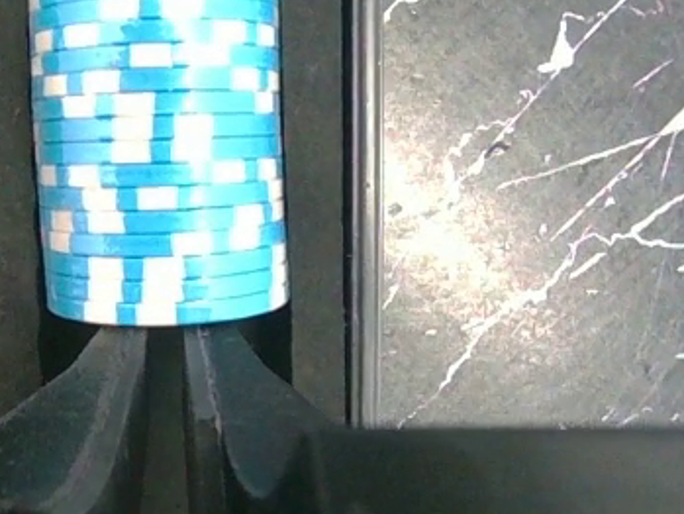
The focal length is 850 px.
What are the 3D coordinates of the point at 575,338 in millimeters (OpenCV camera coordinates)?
(51, 18, 209)

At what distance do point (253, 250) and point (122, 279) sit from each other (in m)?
0.02

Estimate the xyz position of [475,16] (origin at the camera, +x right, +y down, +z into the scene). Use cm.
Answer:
(2.8, -5.3, 19.1)

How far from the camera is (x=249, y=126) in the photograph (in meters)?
0.12

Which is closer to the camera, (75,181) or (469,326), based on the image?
(75,181)

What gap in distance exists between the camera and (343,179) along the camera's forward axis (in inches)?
5.53

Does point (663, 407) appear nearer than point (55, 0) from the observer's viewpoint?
No

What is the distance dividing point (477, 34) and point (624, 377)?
0.09 meters

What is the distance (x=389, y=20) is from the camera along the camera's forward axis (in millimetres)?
188

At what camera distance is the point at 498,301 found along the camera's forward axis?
20.4cm

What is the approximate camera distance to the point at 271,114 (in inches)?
5.06

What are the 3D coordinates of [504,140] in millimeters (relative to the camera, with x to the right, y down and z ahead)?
(35, -26, 198)

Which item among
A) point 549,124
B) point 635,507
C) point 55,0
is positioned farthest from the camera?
point 549,124

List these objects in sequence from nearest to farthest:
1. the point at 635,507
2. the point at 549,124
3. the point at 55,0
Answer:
the point at 635,507
the point at 55,0
the point at 549,124

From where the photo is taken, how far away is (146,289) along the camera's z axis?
0.12m

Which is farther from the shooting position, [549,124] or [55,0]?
[549,124]

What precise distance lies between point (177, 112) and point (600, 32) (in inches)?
4.57

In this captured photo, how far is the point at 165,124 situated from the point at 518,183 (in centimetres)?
10.5

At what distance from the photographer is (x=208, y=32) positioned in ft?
0.38

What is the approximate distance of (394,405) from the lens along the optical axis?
0.20 m

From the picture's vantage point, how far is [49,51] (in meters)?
0.12

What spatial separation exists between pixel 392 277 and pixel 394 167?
0.03 metres
